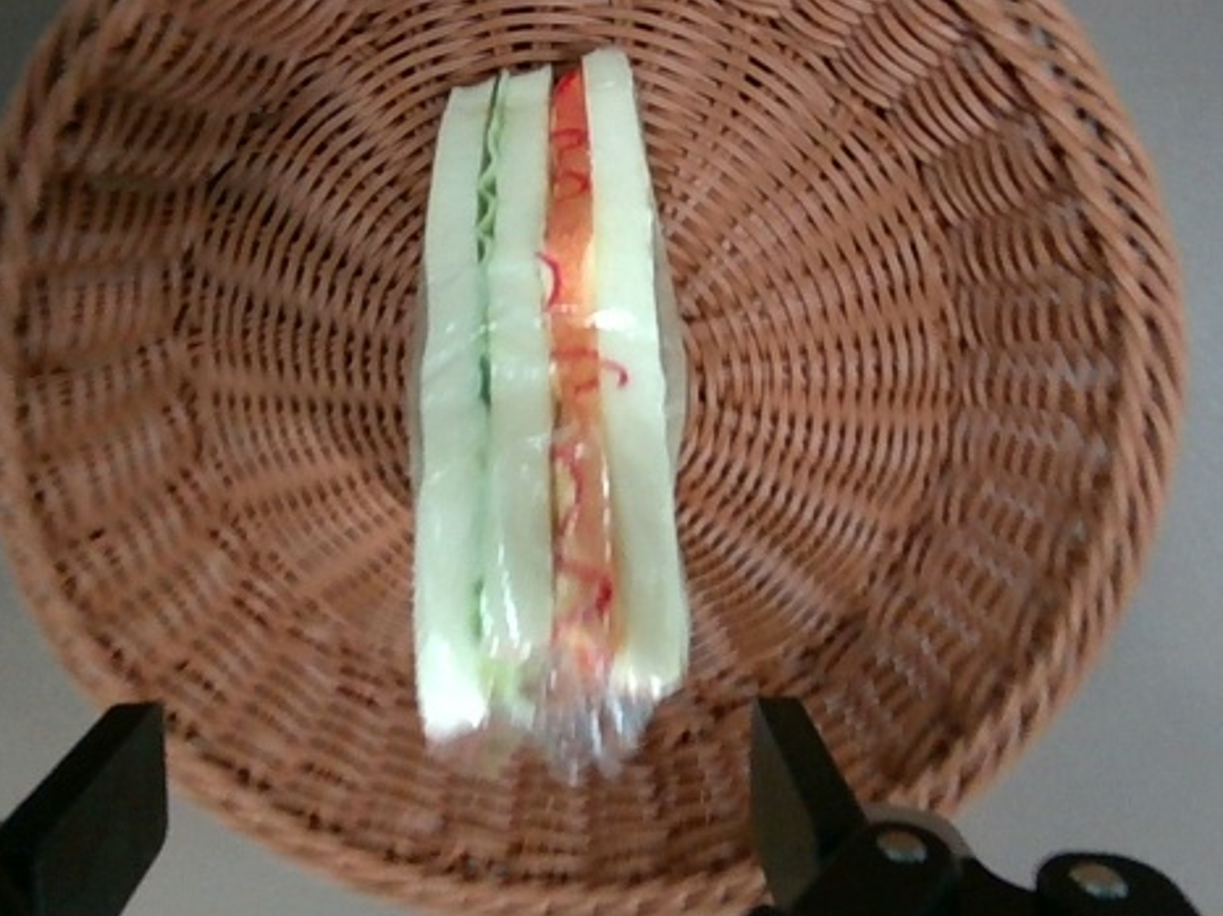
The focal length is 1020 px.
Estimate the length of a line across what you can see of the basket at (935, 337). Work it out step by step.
Actual size ~ 28.9 cm
Edge pixels: (29, 602), (1105, 84)
Size in pixels = sqrt((1105 - 29)**2 + (602 - 84)**2) = 1194 px
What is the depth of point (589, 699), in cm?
17.5
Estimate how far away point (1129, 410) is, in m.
0.239
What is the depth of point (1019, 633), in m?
0.263
